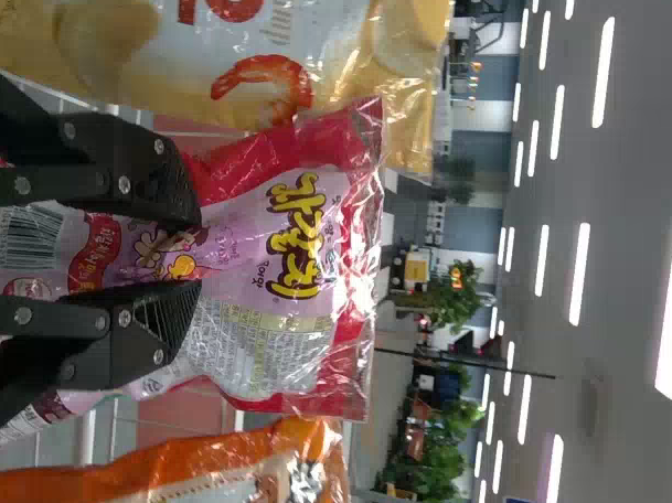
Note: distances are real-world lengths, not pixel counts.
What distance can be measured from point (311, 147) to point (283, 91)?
0.064 meters

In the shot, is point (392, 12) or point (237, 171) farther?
point (392, 12)

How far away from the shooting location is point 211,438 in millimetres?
232

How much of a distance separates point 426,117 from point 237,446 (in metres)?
0.205

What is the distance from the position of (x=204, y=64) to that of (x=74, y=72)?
0.214 feet

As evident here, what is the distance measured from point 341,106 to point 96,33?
11.9 cm

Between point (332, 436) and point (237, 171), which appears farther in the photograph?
point (332, 436)

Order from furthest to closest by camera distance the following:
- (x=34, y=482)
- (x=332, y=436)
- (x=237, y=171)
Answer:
(x=332, y=436) → (x=34, y=482) → (x=237, y=171)

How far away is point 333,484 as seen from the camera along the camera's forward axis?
0.840 feet

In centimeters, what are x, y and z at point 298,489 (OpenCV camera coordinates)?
(-2.1, 13.1, 23.9)

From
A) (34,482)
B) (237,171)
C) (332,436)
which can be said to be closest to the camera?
(237,171)

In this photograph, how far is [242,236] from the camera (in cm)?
16.0

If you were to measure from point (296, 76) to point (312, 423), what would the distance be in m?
0.192

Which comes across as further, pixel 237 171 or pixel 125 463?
pixel 125 463

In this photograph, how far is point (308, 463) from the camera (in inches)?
9.78

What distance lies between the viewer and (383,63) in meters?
0.220

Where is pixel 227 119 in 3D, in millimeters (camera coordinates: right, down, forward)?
(-56, -68, 225)

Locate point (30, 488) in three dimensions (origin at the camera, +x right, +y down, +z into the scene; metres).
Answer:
(-0.134, 0.104, 0.193)

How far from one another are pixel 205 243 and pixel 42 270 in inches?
2.61

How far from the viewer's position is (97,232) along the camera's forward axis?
0.171 metres

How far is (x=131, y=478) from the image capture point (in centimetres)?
20.8

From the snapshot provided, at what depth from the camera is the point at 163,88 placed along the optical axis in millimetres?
214

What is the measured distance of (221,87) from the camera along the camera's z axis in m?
0.214
